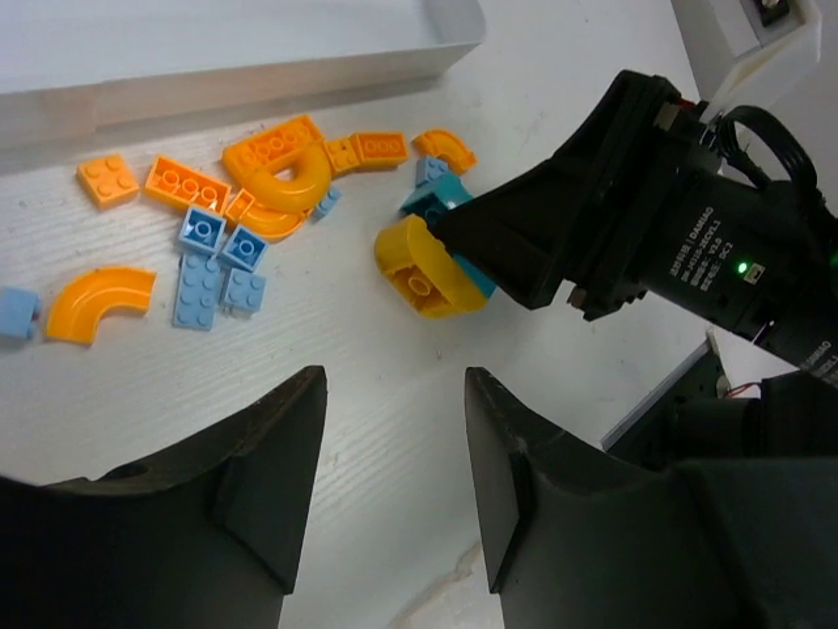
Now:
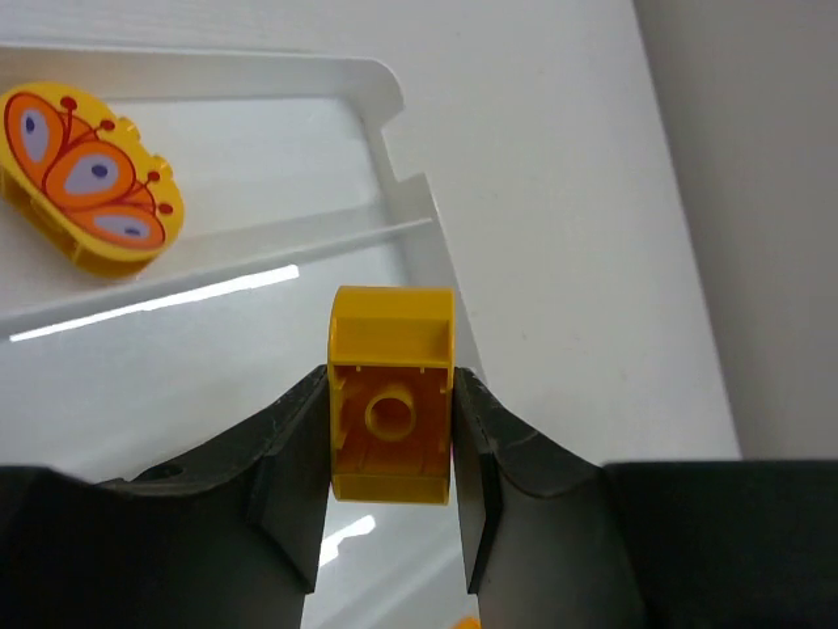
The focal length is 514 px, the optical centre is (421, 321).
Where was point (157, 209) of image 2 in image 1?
out of view
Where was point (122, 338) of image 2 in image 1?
out of view
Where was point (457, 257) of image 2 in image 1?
out of view
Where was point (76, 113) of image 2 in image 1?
out of view
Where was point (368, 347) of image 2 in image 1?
moved
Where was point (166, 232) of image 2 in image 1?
out of view
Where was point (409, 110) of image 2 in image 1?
out of view
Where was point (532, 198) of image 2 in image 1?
out of view
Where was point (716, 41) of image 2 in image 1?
out of view
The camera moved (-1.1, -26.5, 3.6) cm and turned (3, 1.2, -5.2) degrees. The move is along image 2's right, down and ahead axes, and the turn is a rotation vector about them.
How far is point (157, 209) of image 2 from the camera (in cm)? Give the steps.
In image 1: out of view, so can't triangulate
Depth by eye ≈ 17.8 cm
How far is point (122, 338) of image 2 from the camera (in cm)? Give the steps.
In image 1: out of view, so can't triangulate
Depth by eye ≈ 19.4 cm
